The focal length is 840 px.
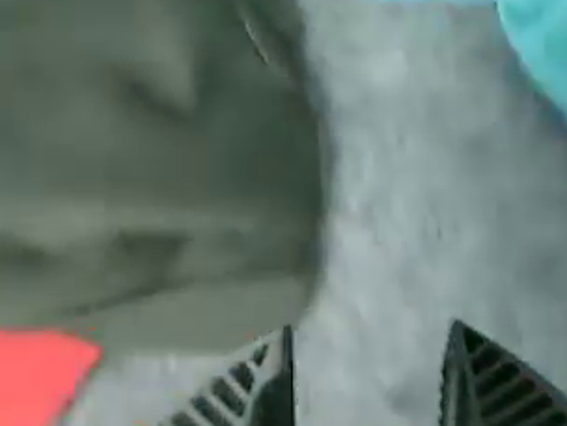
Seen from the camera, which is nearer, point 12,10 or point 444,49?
point 12,10

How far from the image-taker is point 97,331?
0.758 ft

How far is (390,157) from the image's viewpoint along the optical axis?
0.26m

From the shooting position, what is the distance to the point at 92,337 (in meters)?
0.23

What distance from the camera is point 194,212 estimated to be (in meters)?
0.22

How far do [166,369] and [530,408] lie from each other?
0.17 meters

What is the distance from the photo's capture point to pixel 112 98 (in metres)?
0.21

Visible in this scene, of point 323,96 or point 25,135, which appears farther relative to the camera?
point 323,96

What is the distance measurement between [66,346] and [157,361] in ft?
0.10

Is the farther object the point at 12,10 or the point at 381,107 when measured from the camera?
the point at 381,107

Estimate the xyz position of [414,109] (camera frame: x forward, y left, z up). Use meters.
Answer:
(0.257, -0.040, 0.032)

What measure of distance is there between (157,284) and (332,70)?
0.279 ft

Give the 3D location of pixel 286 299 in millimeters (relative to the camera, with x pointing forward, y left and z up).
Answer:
(242, -1, -25)

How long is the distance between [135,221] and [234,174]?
2.9cm

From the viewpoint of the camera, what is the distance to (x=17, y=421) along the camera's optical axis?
0.24 meters

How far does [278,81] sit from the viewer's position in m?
0.24

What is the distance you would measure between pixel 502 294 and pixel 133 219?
11.8 centimetres

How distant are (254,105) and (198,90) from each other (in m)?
0.02

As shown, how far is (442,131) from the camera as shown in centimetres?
25.7

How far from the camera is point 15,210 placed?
204mm

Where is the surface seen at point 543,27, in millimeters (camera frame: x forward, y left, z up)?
(253, -80, 57)
